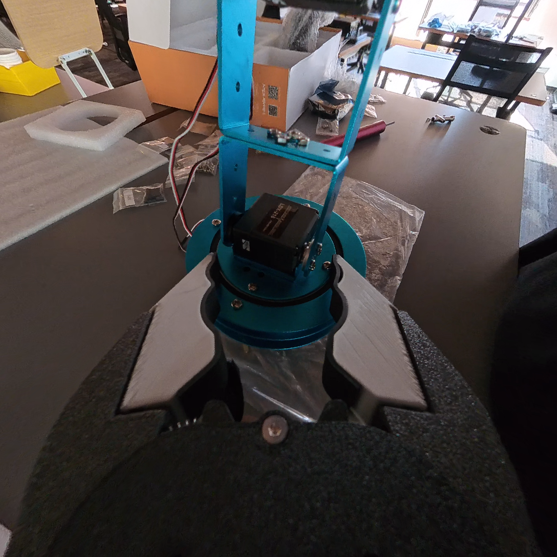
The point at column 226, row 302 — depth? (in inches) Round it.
5 in
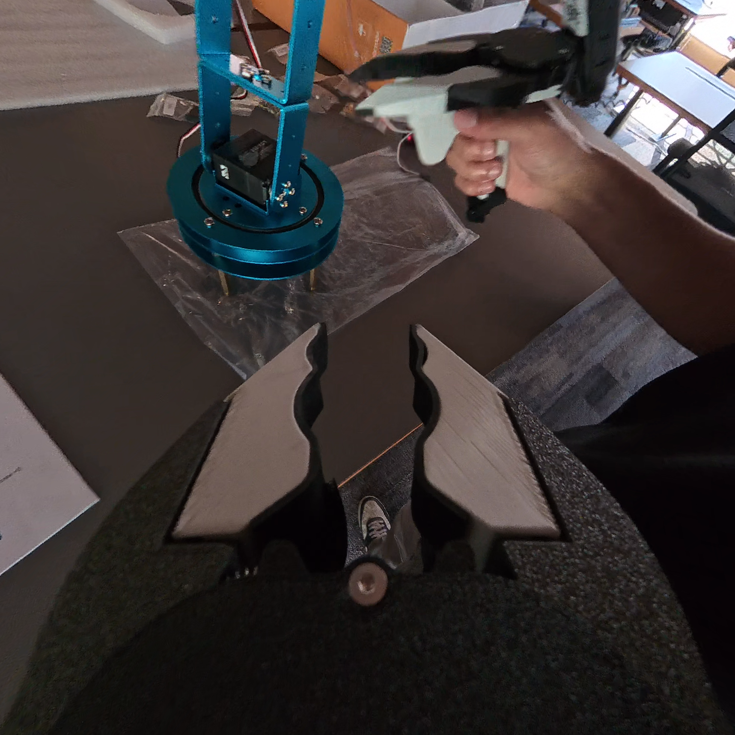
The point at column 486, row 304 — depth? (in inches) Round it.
13 in
